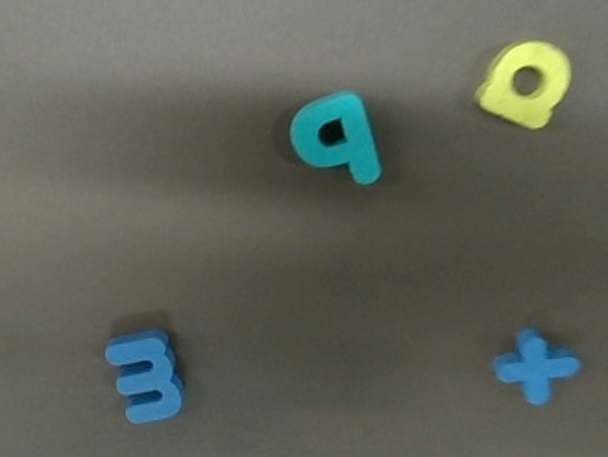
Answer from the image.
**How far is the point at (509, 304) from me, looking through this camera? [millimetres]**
278 millimeters

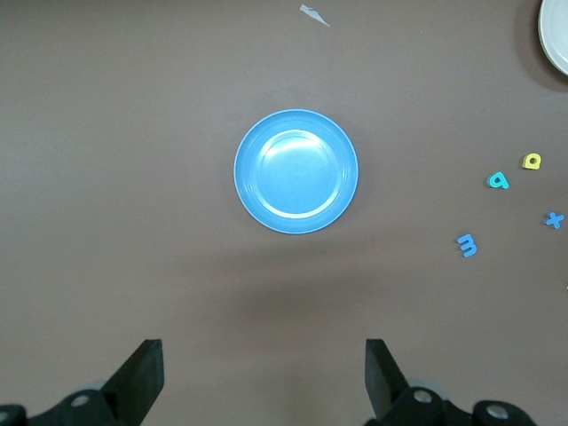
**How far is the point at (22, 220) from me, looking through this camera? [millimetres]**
589 millimeters

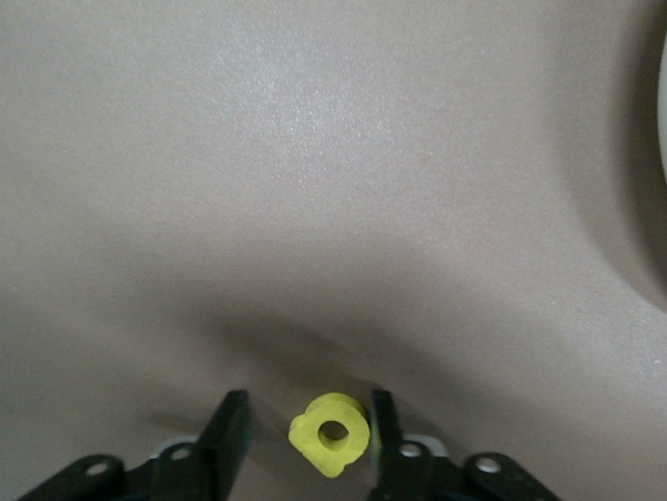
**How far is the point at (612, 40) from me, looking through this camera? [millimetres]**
143 millimeters

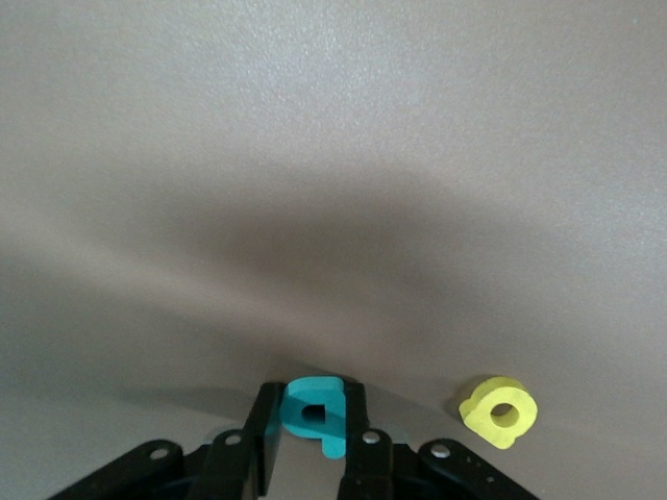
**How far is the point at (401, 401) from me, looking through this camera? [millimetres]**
158 millimeters

